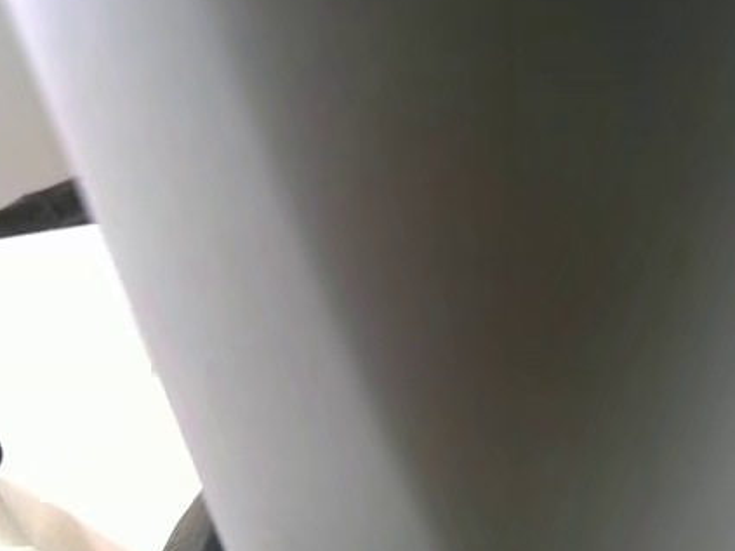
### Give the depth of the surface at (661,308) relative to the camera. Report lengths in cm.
4.6 centimetres.

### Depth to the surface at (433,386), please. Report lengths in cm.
4.9 centimetres.

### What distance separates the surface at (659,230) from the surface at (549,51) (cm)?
1.3 centimetres.

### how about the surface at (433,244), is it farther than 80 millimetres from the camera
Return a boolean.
False

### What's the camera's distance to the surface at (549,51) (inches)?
1.6 inches.

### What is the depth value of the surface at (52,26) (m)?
0.050 metres.

